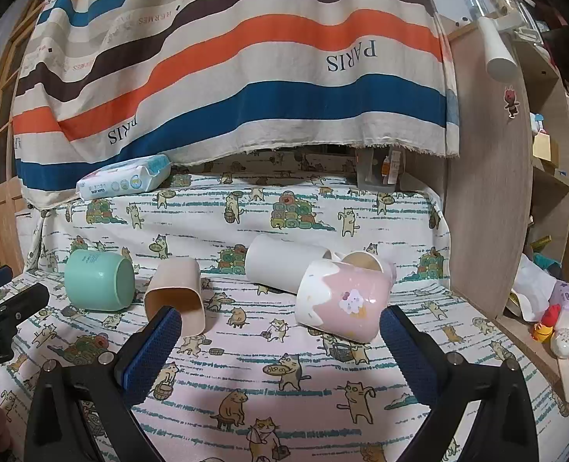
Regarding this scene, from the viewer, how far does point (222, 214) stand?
0.396 m

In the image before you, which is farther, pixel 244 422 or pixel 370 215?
pixel 370 215

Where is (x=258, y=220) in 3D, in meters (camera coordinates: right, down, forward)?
(-0.044, -0.018, 0.399)

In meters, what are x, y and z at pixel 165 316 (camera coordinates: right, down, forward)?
(-0.053, 0.038, 0.092)

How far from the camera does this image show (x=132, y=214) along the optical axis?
1.274ft

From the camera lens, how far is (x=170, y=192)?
39.1cm

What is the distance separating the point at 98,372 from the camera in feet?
0.167

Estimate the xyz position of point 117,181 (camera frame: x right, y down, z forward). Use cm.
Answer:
(-31.9, -9.8, 36.9)

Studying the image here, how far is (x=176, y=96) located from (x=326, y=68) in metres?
0.290

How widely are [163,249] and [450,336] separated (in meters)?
0.493

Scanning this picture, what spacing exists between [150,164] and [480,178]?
23.44 inches

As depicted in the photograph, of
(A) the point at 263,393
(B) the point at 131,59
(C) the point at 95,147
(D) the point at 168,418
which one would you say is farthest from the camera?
(C) the point at 95,147

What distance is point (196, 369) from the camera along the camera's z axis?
0.199 meters

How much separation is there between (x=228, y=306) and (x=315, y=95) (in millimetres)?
366

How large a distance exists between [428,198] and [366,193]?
5.35 inches

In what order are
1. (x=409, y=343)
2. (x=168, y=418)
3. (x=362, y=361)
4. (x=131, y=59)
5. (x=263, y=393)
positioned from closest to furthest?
(x=409, y=343), (x=168, y=418), (x=263, y=393), (x=362, y=361), (x=131, y=59)

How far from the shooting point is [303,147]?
53.3 cm

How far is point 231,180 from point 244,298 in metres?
0.247

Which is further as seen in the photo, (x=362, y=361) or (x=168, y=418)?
(x=362, y=361)

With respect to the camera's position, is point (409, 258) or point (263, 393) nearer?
point (263, 393)

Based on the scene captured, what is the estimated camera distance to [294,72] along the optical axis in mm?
326

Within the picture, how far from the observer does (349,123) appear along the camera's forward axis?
0.378m

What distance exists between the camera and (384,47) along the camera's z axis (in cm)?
27.0
